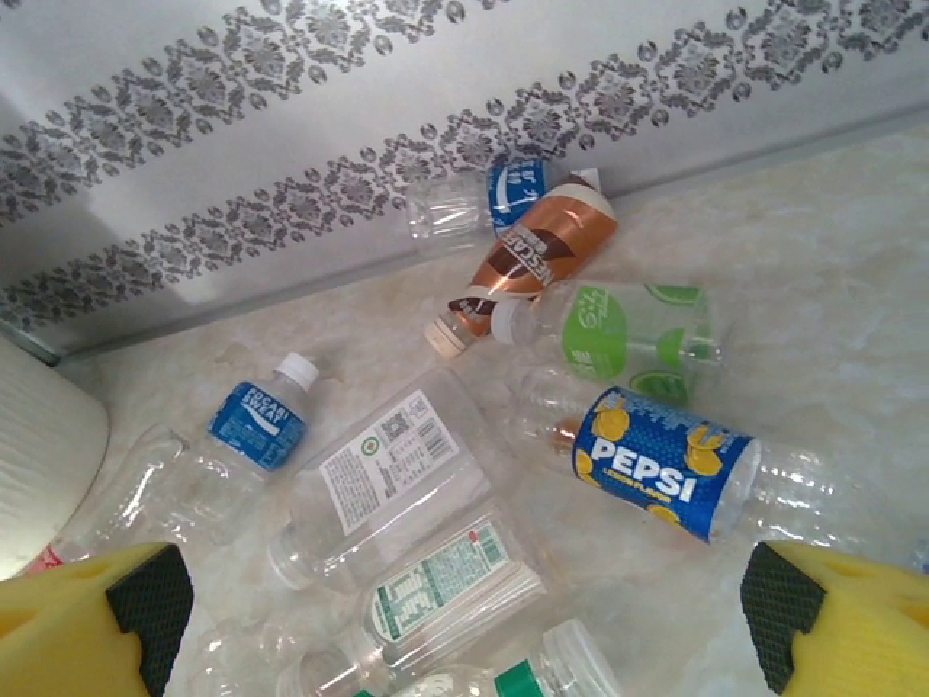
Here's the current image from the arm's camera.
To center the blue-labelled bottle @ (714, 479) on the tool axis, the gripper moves 11.4 cm right and 9.1 cm down.
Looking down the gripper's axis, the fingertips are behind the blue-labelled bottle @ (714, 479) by 13.9 cm.
